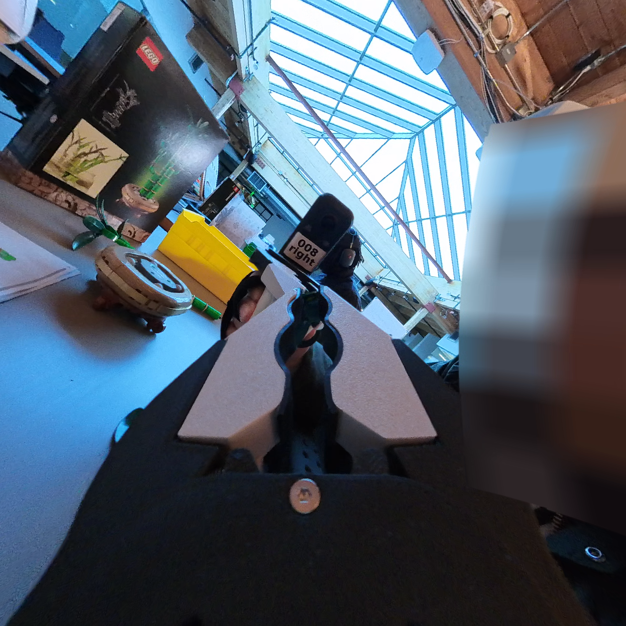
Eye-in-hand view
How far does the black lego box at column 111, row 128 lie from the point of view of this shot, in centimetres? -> 36.1 cm
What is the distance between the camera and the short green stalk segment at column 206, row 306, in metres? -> 0.469 m
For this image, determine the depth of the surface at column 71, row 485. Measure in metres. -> 0.139 m
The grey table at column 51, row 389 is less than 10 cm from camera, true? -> no
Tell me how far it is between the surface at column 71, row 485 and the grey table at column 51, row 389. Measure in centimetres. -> 6.6 cm
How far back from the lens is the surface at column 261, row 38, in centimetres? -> 483.8 cm
